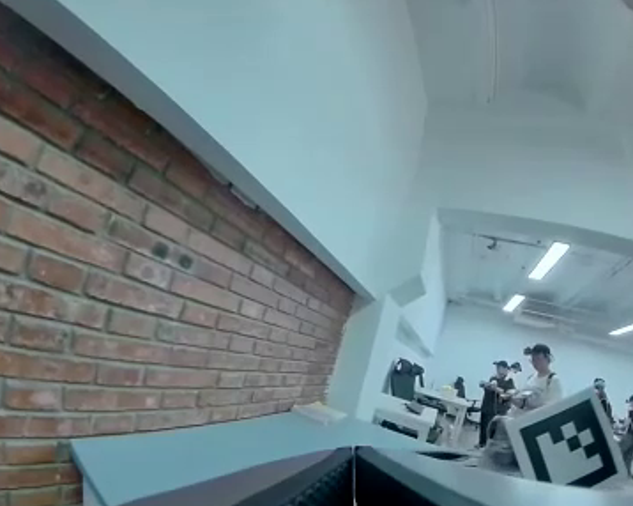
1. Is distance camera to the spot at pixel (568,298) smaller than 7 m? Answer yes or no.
Yes
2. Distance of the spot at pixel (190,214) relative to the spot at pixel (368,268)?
0.87 m
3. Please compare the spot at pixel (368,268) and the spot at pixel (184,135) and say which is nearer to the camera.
The spot at pixel (184,135)
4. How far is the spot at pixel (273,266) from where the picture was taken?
0.93 m
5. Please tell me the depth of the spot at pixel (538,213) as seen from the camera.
1.33 m
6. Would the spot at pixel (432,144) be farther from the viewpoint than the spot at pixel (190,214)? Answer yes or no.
Yes
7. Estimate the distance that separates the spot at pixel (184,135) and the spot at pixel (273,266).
0.50 m
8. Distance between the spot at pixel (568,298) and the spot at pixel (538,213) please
4.45 m
